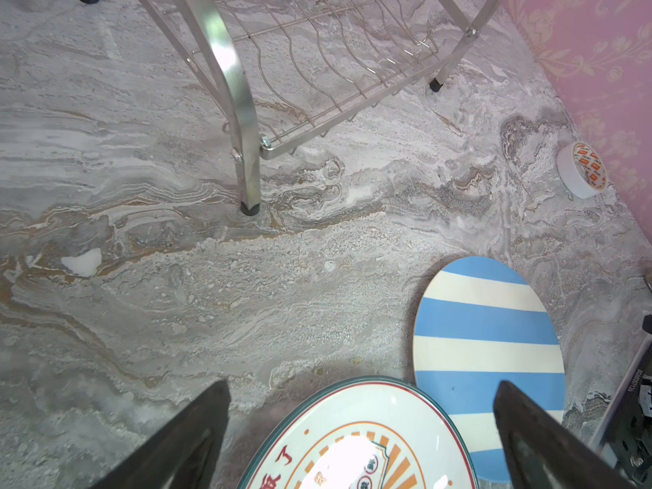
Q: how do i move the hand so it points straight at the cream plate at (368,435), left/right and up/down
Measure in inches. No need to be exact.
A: right 0 and down 6
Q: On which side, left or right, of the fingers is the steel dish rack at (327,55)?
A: left
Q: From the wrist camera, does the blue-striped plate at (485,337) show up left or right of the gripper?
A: right
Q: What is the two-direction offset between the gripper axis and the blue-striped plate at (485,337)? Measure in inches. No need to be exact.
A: right 5 and down 5
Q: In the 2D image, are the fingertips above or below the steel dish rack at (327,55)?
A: below
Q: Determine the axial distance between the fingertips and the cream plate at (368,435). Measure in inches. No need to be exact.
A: 3
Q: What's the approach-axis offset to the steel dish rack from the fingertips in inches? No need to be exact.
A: 13
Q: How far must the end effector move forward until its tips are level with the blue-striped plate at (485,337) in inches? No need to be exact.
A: 6
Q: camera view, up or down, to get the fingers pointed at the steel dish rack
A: up
